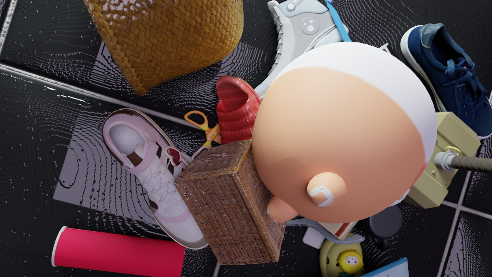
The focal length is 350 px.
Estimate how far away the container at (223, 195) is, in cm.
60.5
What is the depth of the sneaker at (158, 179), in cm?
60.2
